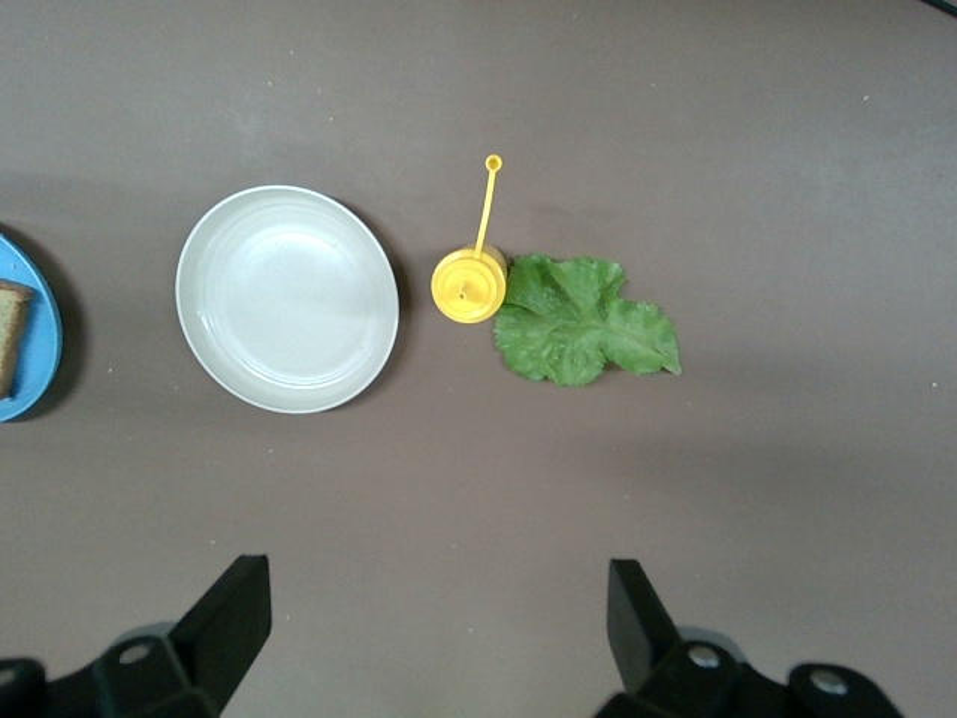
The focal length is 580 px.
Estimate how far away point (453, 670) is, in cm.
60.3
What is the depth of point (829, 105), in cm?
45.6
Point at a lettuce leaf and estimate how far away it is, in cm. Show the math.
Location: (562, 320)
Endpoints: (495, 320), (669, 320)
Apparent span = 669 - 495 = 174 px
Real span ≈ 14.9 cm
Distance from the camera = focal length * real span / apparent span = 580 * 14.9 / 174 = 49.7 cm
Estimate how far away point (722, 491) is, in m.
0.534
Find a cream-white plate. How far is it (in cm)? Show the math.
Location: (287, 295)
Endpoints: (287, 187), (287, 412)
Apparent span = 412 - 187 = 225 px
Real span ≈ 19.7 cm
Distance from the camera = focal length * real span / apparent span = 580 * 19.7 / 225 = 50.8 cm
